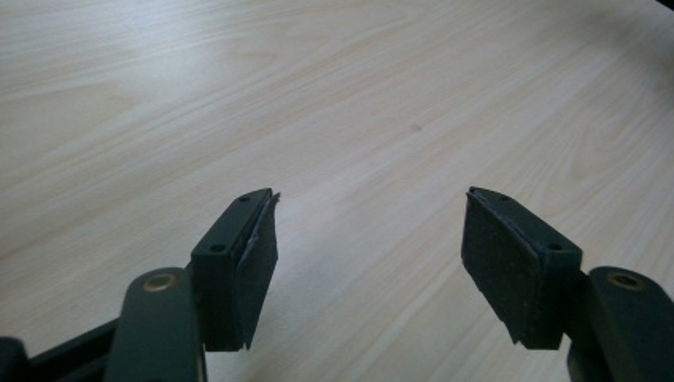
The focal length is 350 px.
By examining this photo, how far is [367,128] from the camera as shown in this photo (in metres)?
0.190

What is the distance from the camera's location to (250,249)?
78mm

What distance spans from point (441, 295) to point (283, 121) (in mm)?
114

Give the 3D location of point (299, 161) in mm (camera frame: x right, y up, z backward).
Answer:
(-19, 15, -170)

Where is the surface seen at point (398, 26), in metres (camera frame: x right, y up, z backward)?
(0.044, 0.118, -0.246)

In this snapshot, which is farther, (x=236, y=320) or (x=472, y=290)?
(x=472, y=290)

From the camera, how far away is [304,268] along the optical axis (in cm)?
14.4

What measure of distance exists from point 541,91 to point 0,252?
0.304m

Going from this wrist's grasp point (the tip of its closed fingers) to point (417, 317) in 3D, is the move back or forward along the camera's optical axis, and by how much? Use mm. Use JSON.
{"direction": "forward", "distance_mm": 28}

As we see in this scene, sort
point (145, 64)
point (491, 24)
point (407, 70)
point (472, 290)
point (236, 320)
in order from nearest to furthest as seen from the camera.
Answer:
point (236, 320) → point (472, 290) → point (145, 64) → point (407, 70) → point (491, 24)

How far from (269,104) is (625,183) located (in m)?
0.216

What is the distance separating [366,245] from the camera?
0.504 feet

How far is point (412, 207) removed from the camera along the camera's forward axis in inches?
6.65

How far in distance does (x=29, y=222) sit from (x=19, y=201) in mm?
11

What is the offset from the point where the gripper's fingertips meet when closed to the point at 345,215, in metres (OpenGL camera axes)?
(-0.006, -0.004, -0.046)

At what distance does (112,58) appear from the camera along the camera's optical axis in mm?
182

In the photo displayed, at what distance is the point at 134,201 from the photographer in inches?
5.70

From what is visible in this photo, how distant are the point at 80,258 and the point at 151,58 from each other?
0.114 metres

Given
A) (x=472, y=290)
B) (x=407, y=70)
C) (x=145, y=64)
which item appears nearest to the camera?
(x=472, y=290)

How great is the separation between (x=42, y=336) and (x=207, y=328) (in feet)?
0.287

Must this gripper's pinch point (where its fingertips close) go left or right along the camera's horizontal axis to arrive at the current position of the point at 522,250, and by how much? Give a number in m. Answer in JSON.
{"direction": "right", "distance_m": 0.029}

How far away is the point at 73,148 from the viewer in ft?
0.498

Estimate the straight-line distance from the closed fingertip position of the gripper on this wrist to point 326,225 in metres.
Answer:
0.045

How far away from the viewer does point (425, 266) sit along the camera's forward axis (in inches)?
6.06

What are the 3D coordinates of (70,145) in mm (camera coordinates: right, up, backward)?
(-119, 20, -152)

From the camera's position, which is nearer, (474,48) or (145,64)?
(145,64)

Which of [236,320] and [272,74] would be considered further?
[272,74]
